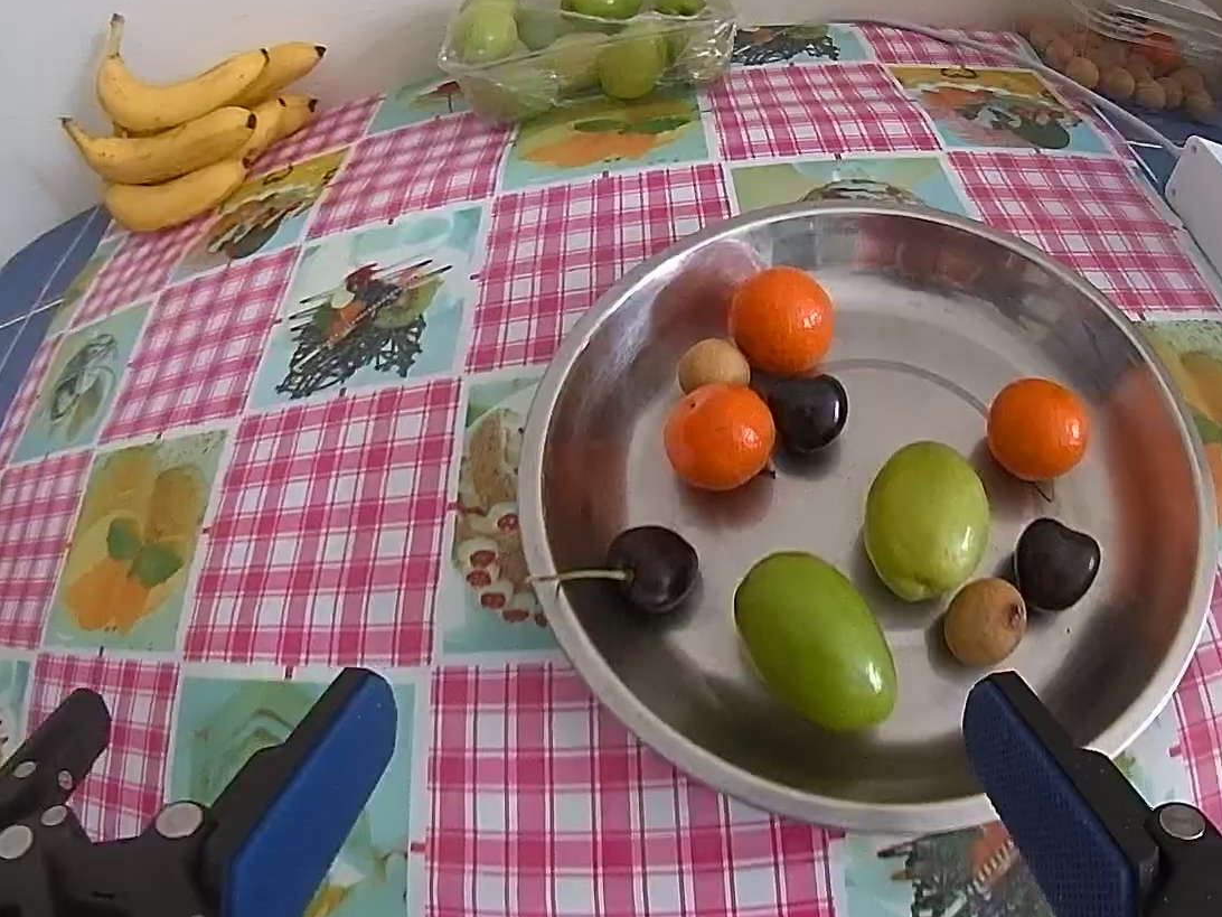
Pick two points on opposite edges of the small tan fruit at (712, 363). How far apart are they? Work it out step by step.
True size ≈ 2.5 cm
Opposite edges: (678, 368), (746, 359)
Apparent size = √((746 - 678)² + (368 - 359)²) = 69 px
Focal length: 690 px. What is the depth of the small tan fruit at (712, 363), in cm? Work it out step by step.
Distance = focal length × true size / apparent size = 690 × 2.5 / 69 = 25.0 cm
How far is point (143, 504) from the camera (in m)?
0.27
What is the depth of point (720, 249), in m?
0.26
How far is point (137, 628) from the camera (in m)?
0.23
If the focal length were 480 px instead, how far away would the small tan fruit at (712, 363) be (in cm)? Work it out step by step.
Distance = focal length × true size / apparent size = 480 × 2.5 / 69 = 17.4 cm
